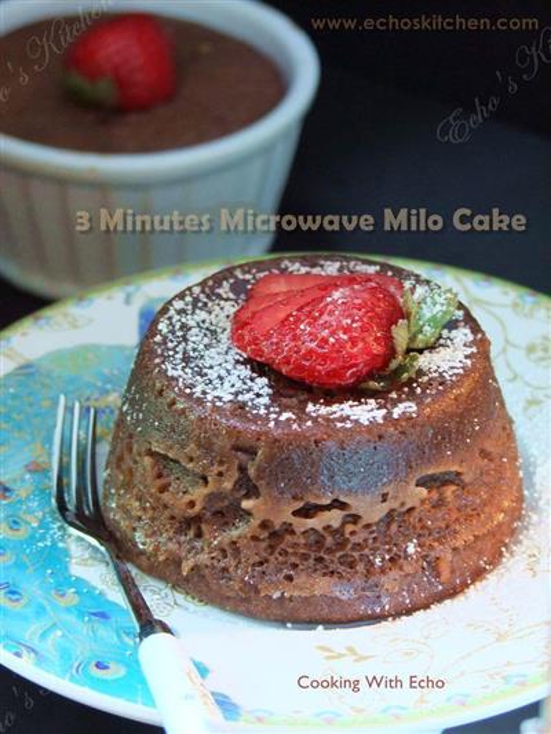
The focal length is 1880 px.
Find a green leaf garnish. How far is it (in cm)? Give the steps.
Position in the image: (427, 313)
Edge pixels: (413, 349), (438, 285)
Apparent size = sqrt((438 - 413)^2 + (349 - 285)^2) = 69 px
Actual size: about 1.3 cm
Depth = focal length * actual size / apparent size = 1880 * 1.3 / 69 = 35.4 cm
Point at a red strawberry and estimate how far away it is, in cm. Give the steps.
Position in the image: (324, 333)
Edge pixels: (234, 343), (402, 317)
Apparent size = sqrt((402 - 234)^2 + (343 - 317)^2) = 170 px
Actual size: about 3.3 cm
Depth = focal length * actual size / apparent size = 1880 * 3.3 / 170 = 36.5 cm
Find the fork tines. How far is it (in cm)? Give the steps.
Position in the image: (79, 471)
Edge pixels: (64, 395), (84, 532)
Apparent size = sqrt((84 - 64)^2 + (532 - 395)^2) = 138 px
Actual size: about 2.9 cm
Depth = focal length * actual size / apparent size = 1880 * 2.9 / 138 = 39.5 cm
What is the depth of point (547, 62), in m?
0.50
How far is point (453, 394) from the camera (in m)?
0.37
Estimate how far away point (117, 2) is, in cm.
52.7
